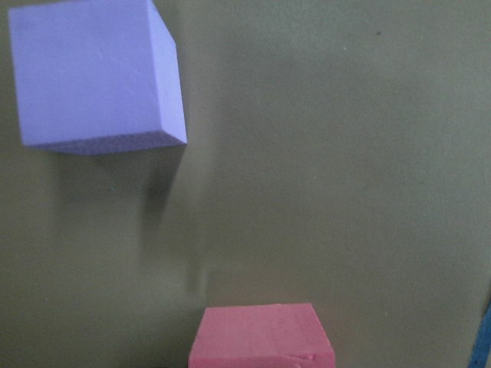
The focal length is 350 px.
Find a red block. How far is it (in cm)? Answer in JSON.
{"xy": [261, 336], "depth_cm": 16.9}
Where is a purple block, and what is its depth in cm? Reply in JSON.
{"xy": [93, 73], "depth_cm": 14.7}
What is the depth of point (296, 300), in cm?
20.9
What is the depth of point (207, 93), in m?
0.208
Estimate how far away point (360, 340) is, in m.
0.209
